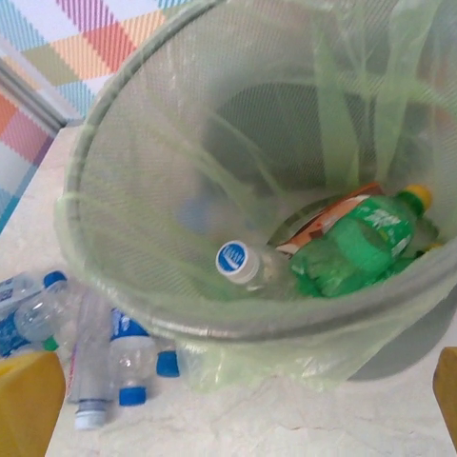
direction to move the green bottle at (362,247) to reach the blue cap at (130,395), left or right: left
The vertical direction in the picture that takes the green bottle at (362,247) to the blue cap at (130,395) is down.
